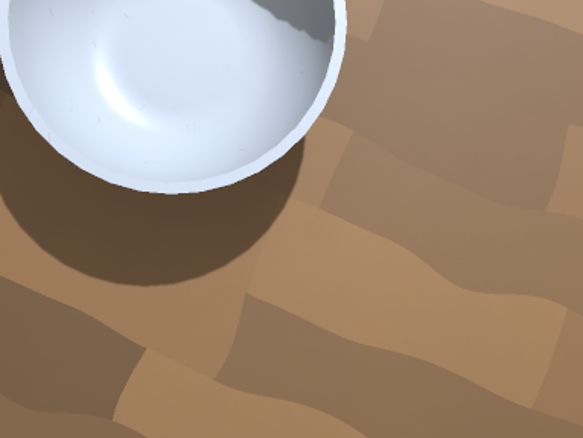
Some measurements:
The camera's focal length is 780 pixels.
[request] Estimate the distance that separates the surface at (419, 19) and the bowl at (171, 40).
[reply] 7.5 cm
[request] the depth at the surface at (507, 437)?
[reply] 23.1 cm
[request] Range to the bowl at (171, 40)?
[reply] 23.5 cm
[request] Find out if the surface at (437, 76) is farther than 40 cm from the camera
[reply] no
